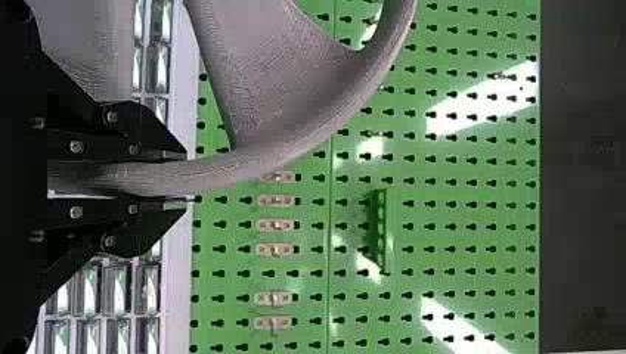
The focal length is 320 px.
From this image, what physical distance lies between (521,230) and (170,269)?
0.710 metres

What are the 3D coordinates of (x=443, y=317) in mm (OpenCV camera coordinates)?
(276, 295, 676)

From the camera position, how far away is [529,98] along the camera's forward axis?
0.712m

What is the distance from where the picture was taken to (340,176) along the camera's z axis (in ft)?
2.132

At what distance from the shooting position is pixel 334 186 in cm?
64.9

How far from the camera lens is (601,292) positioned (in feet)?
5.827

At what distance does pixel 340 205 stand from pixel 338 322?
24.0 cm

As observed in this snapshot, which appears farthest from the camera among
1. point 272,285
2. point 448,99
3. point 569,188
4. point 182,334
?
point 569,188

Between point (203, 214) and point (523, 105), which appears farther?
point (523, 105)

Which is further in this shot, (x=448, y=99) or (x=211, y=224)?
(x=448, y=99)

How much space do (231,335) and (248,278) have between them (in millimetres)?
118

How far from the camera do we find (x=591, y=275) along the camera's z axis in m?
1.767

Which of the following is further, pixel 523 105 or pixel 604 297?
pixel 604 297

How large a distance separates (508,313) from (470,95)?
490 mm

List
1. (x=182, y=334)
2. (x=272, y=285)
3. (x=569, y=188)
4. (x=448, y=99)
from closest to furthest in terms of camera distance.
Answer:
1. (x=182, y=334)
2. (x=272, y=285)
3. (x=448, y=99)
4. (x=569, y=188)

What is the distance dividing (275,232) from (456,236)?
38.5 centimetres

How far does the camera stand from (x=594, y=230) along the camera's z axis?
1.770 m

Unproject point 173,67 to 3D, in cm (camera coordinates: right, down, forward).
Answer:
(-21.5, -17.3, 48.4)

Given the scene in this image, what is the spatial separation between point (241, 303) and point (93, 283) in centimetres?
26.1

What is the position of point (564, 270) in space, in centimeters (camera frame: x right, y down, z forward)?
(138.1, 50.2, 174.0)

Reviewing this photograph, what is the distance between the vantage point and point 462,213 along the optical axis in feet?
2.234

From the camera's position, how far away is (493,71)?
70.2 cm

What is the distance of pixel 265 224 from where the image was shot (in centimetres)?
62.5
